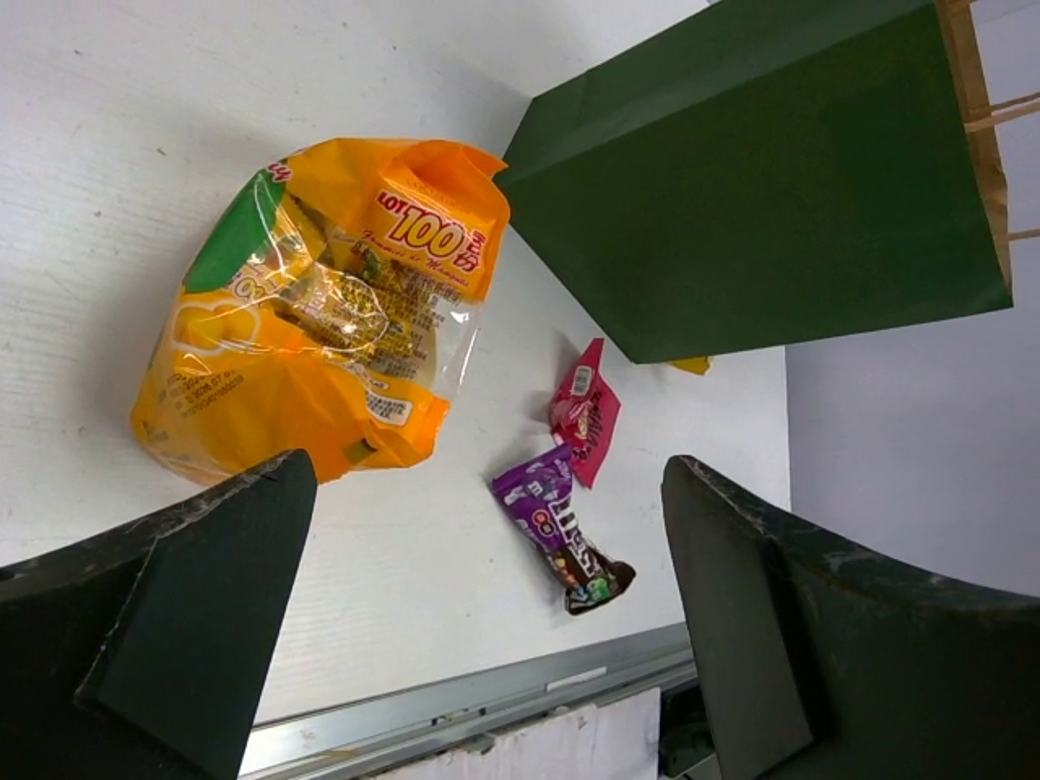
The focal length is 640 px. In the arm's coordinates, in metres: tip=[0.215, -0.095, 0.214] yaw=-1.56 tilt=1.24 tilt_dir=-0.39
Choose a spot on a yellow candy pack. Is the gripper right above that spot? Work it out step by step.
Yellow candy pack: at (319, 333)
Where the gripper would land: (165, 486)
Gap right in the picture ≈ 0.026 m
Gap up in the picture ≈ 0.060 m
Picture right, in the arm's axes = (cos(yaw), sin(yaw)) = (cos(-1.56), sin(-1.56)) = (0.011, -1.000)
Picture up, in the arm's axes = (-sin(yaw), cos(yaw)) = (1.000, 0.011)
Move = gap right × picture right + gap up × picture up = 0.026 × (0.011, -1.000) + 0.060 × (1.000, 0.011) = (0.060, -0.025) m
New position = tip + move = (0.215, -0.095) + (0.060, -0.025) = (0.275, -0.120) m
Length of the move = √(0.060² + (-0.025)²) = 0.065 m
Lined up (within 0.02 m)? 0.065 ≥ 0.02, so no
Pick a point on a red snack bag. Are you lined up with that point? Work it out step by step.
Red snack bag: at (582, 410)
Where the gripper would land: (165, 486)
Gap right in the picture ≈ 0.271 m
Gap up in the picture ≈ 0.062 m
Picture right, in the arm's axes = (cos(yaw), sin(yaw)) = (cos(-1.56), sin(-1.56)) = (0.011, -1.000)
Picture up, in the arm's axes = (-sin(yaw), cos(yaw)) = (1.000, 0.011)
Move = gap right × picture right + gap up × picture up = 0.271 × (0.011, -1.000) + 0.062 × (1.000, 0.011) = (0.065, -0.270) m
New position = tip + move = (0.215, -0.095) + (0.065, -0.270) = (0.280, -0.365) m
Length of the move = √(0.065² + (-0.270)²) = 0.278 m
Lined up (within 0.02 m)? 0.278 ≥ 0.02, so no
